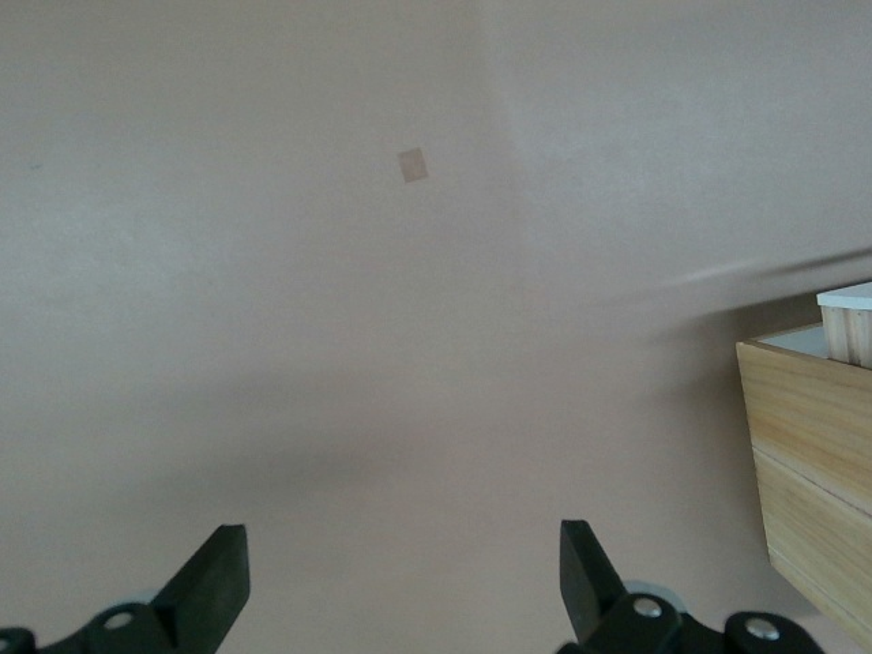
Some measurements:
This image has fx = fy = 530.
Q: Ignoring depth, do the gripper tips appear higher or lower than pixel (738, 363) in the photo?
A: lower
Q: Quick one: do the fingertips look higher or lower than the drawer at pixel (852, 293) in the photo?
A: lower
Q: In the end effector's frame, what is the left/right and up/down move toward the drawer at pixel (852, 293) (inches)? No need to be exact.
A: right by 13 in / up by 3 in
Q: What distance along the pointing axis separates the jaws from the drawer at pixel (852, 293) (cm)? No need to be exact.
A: 25 cm
